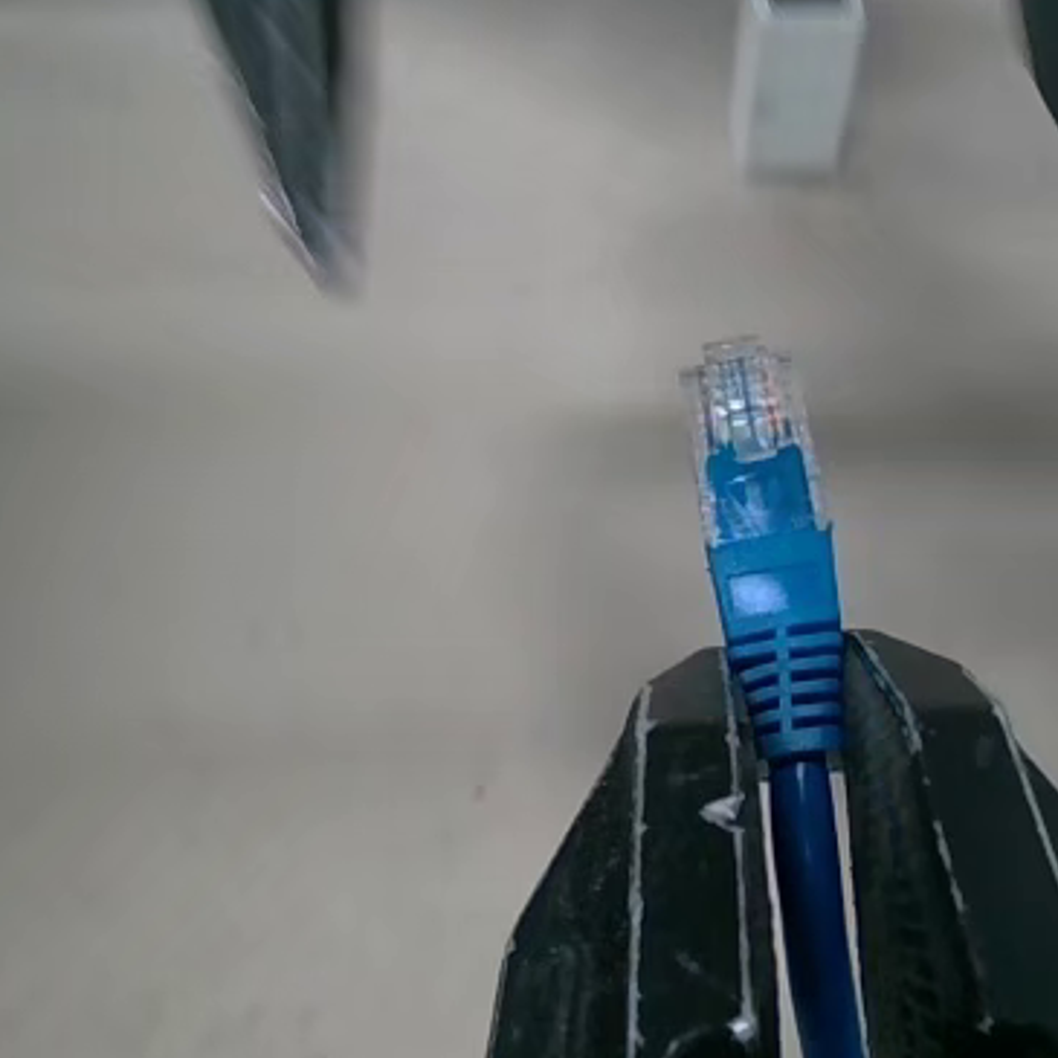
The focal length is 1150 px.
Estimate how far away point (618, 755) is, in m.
0.08
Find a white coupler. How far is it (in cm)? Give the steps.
Pixel: (795, 68)
Opposite edges: (737, 65), (856, 75)
Apparent size = √((856 - 737)² + (75 - 65)²) = 119 px
Physical size ≈ 2.0 cm
Depth = focal length × physical size / apparent size = 1150 × 2.0 / 119 = 19.3 cm
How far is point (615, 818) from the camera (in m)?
0.07
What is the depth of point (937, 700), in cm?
8.1
